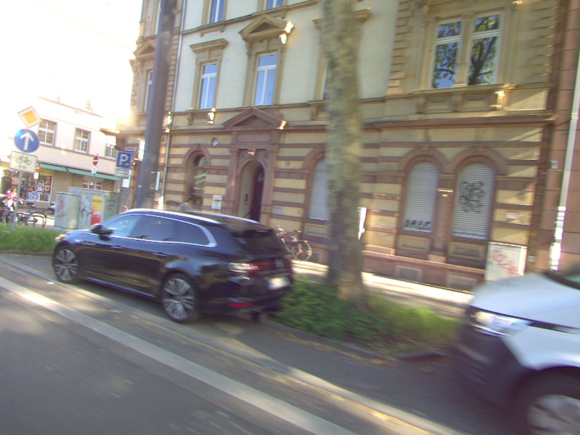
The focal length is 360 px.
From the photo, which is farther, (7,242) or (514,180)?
(514,180)

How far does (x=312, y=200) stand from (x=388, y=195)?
9.88 feet

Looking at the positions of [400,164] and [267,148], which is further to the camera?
[267,148]

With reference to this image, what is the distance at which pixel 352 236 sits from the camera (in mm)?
5245

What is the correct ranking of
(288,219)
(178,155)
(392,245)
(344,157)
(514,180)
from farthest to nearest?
(178,155) > (288,219) > (392,245) > (514,180) > (344,157)

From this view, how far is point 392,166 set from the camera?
456 inches

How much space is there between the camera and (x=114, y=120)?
19397mm

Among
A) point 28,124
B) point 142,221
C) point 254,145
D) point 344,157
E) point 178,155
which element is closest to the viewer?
point 344,157

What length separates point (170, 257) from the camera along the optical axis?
16.0 feet

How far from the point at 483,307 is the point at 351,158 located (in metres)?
2.66

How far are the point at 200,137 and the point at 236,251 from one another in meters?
12.7

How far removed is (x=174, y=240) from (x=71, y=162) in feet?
98.1

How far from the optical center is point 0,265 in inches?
274

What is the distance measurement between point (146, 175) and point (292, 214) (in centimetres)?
588

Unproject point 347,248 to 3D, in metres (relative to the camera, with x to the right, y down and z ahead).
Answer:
(0.84, 0.43, 5.25)

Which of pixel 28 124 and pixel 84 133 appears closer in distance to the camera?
pixel 28 124

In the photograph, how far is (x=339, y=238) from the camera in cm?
527

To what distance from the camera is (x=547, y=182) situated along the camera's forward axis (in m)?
9.62

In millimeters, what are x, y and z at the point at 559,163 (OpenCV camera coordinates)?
(6933, -1325, 9466)

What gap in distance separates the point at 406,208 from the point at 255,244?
7907 millimetres

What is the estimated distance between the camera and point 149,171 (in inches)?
359

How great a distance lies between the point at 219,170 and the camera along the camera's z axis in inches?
609

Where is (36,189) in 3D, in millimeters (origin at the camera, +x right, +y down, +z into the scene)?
(-19977, -2103, 27706)
